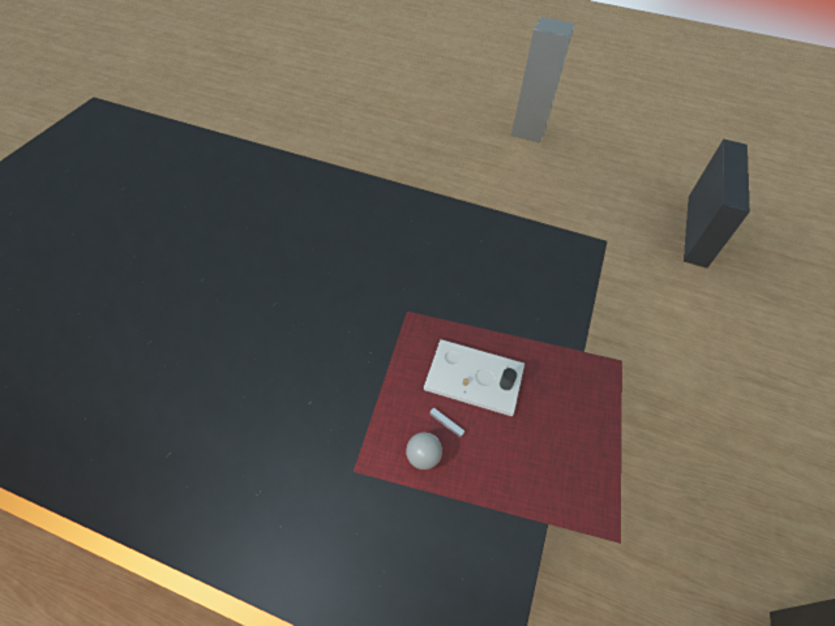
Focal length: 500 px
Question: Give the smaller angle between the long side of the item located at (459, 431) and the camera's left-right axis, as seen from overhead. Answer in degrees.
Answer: 39

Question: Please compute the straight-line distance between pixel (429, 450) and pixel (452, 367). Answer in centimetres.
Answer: 21.6

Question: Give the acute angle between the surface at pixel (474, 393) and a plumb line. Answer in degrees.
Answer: 89

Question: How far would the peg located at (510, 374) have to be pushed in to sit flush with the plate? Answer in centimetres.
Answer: 4.3

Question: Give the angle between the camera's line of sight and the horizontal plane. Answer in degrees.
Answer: 53

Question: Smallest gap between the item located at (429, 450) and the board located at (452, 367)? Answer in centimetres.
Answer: 10.7

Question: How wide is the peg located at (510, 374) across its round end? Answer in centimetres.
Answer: 3.0

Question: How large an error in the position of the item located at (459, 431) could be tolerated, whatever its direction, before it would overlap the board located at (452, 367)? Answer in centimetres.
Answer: 3.8

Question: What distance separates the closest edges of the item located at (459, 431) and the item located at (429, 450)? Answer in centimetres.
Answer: 4.8

